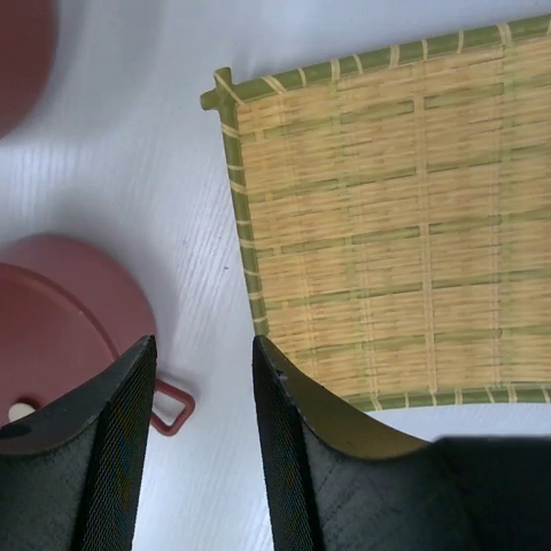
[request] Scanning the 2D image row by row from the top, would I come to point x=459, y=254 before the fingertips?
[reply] Yep
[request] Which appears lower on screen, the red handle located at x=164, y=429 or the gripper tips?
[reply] The red handle located at x=164, y=429
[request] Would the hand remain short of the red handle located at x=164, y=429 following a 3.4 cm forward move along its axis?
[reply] Yep
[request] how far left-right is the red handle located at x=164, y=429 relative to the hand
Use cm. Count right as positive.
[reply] -3.1
